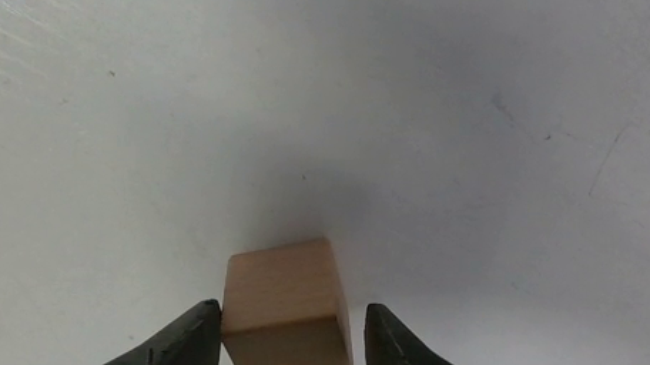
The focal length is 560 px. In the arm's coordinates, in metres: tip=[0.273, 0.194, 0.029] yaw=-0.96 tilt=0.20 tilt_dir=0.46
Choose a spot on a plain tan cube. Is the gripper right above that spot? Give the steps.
Plain tan cube: at (285, 307)
Where the gripper would land: (290, 316)
Gap right in the picture ~ -0.001 m
Gap up in the picture ~ 0.009 m
Picture right, in the arm's axes = (cos(yaw), sin(yaw)) = (cos(-0.96), sin(-0.96)) = (0.574, -0.819)
Picture up, in the arm's axes = (-sin(yaw), cos(yaw)) = (0.819, 0.574)
Move = gap right * picture right + gap up * picture up = -0.001 * (0.574, -0.819) + 0.009 * (0.819, 0.574) = (0.007, 0.006) m
Goal = tip + move = (0.273, 0.194) + (0.007, 0.006) = (0.280, 0.200) m
Distance to move = sqrt(0.007**2 + 0.006**2) = 0.009 m
Lined up (within 0.02 m)? 0.009 < 0.02, so yes
